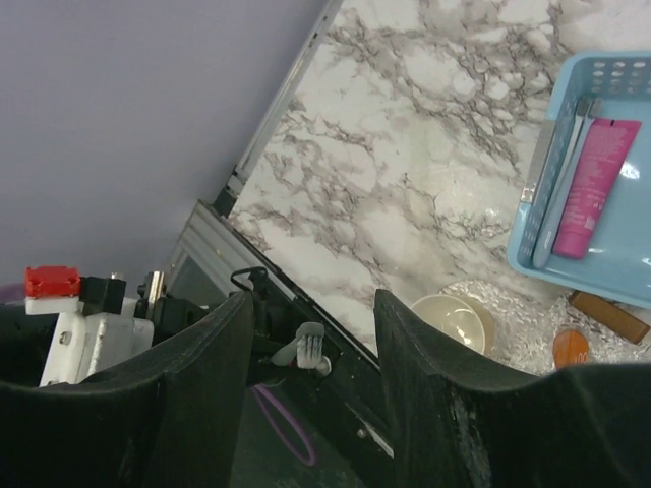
Relative to the end effector, the pink tube at <608, 139> falls on the right.
Projected onto the approach axis, the distance from the fingertips to the toothbrush at <588, 107> comes to 29.2 cm.
The camera's distance to the pink tube at <608, 139> comes out to 40.0 cm.
The left/right gap between the gripper fingers and the toothbrush at <588, 107> measures 27.7 cm right.
Looking down the gripper's axis, the fingertips are behind the blue basket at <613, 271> by 15.3 cm.
